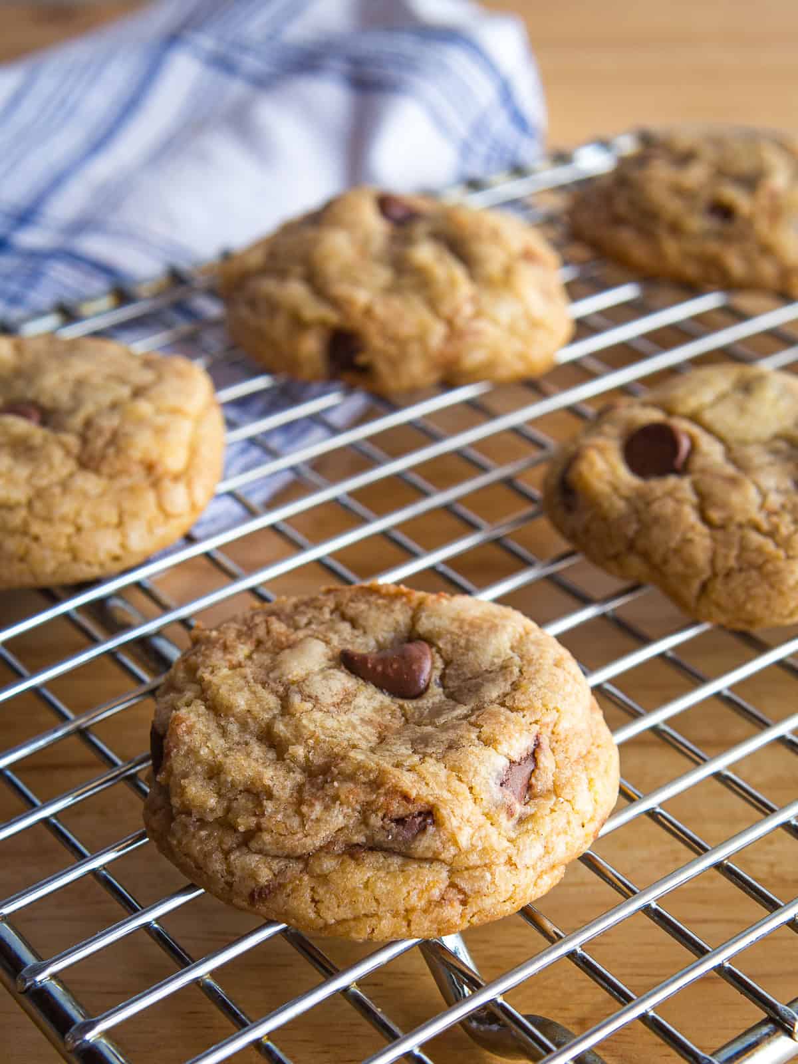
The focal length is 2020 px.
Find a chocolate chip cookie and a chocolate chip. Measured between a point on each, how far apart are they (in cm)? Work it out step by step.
Chocolate chip cookie: at (378, 763), depth ≈ 26.2 cm
Chocolate chip: at (394, 668), depth ≈ 27.8 cm
Gap in the image plane ≈ 1.1 cm
Depth gap = 27.8 − 26.2 = 1.6 cm
Total distance = √(gap in the image plane² + depth gap²) = √(1.1² + 1.6²) = 1.9 cm
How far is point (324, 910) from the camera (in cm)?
25.5
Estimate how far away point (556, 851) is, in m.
0.262
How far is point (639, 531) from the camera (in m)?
0.319
